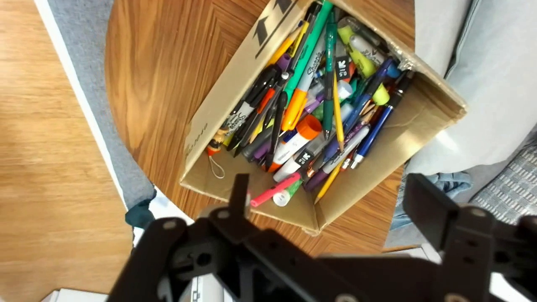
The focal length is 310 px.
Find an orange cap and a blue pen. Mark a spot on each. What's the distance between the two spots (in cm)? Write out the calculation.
Orange cap: pixel (308, 127), depth ≈ 36.7 cm
Blue pen: pixel (379, 76), depth ≈ 33.3 cm
Gap across the image ≈ 8.9 cm
Depth gap = 36.7 - 33.3 = 3.4 cm
Distance = √(gap across the image² + depth gap²) = √(8.9² + 3.4²) = 9.5 cm
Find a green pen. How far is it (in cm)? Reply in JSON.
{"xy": [330, 25], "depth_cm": 30.0}
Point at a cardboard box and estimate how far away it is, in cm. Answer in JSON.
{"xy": [429, 110], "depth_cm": 34.1}
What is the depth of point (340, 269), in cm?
9.1
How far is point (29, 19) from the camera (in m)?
1.11
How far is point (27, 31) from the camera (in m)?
1.14
